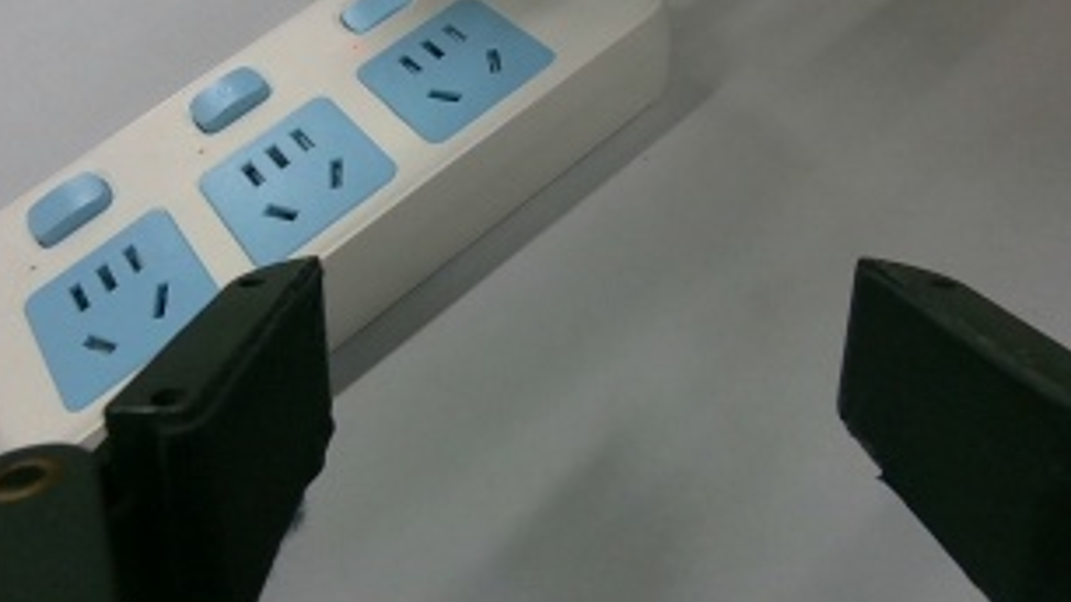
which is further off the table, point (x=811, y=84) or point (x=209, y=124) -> Point (x=209, y=124).
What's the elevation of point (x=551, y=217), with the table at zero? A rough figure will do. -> 0 inches.
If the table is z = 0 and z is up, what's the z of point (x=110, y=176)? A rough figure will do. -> 1 inch.
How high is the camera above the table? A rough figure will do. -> 5 inches.
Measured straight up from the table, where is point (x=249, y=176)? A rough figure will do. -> 1 inch.
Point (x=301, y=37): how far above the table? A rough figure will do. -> 1 inch.
